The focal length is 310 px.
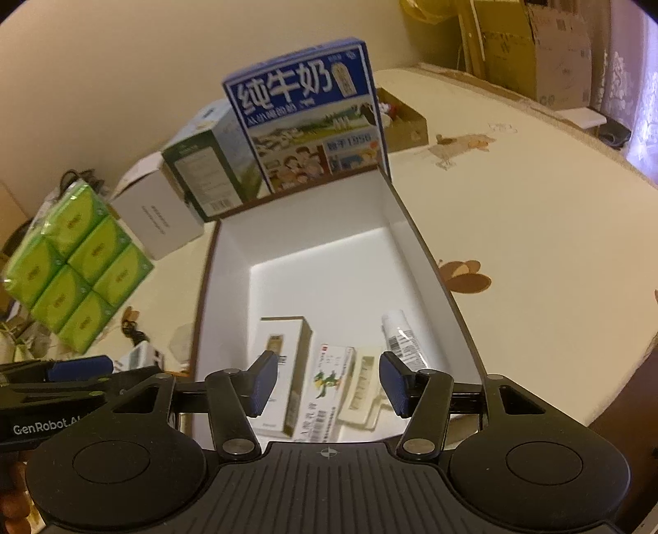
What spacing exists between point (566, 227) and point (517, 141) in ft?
0.989

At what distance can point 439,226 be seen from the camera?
1.505ft

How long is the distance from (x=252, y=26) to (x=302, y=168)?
0.872m

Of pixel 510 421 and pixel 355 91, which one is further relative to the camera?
pixel 355 91

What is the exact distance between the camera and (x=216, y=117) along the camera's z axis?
20.73 inches

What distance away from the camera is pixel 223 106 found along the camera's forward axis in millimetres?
579

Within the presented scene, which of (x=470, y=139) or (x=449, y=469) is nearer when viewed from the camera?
(x=449, y=469)

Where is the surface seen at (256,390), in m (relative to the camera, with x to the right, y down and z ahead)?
(-0.024, 0.036, 0.098)

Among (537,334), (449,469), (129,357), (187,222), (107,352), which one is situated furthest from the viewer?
(187,222)

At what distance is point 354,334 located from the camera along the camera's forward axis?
0.378 metres

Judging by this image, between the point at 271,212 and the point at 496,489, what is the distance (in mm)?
431

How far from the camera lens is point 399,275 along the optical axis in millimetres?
415

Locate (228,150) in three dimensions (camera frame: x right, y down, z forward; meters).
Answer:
(-0.195, -0.261, 0.535)

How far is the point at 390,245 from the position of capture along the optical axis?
45.4 cm

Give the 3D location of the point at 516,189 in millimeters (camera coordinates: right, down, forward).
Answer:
(345, -174, 470)

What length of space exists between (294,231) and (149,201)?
319 millimetres

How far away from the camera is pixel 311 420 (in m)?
0.294

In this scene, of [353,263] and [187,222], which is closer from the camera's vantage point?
[353,263]

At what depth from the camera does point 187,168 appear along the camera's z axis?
0.534 meters

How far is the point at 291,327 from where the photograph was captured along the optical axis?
0.363 m

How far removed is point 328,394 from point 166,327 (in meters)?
0.328

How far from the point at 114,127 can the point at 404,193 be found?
1.162 metres

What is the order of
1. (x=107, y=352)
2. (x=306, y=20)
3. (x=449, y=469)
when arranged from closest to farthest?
(x=449, y=469) → (x=107, y=352) → (x=306, y=20)
